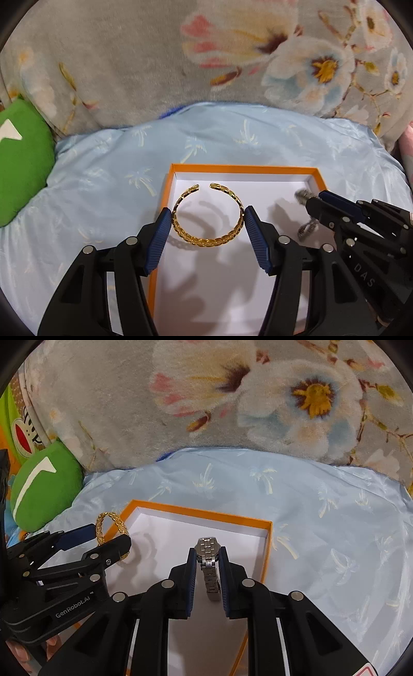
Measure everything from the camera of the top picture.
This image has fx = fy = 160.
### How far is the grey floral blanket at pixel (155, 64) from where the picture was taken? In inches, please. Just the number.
8.0

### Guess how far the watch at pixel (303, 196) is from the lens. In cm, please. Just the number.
13.8

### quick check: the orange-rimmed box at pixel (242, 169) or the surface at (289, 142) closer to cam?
orange-rimmed box at pixel (242, 169)

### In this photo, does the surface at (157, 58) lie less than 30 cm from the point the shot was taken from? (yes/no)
Yes.

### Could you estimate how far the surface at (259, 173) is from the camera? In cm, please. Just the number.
19.8

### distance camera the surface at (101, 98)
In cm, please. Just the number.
22.4

